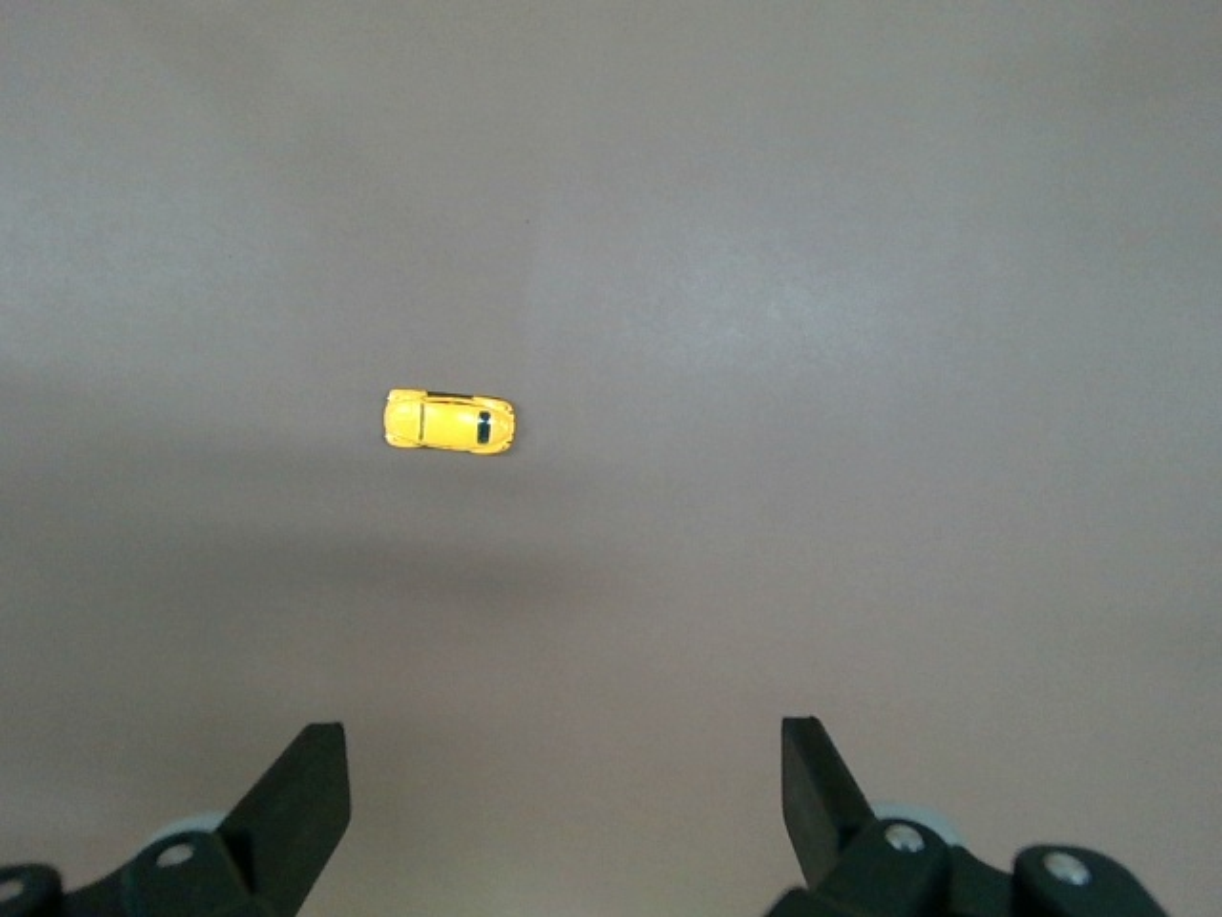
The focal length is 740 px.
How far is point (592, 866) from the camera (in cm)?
66.4
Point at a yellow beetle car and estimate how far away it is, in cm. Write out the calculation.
Location: (472, 425)
Edges: (384, 417), (513, 427)
Size in pixels = sqrt((513 - 384)**2 + (427 - 417)**2) = 129 px
True size ~ 10.2 cm
Depth = focal length * true size / size in pixels = 740 * 10.2 / 129 = 58.5 cm
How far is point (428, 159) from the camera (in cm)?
59.3
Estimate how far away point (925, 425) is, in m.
0.615
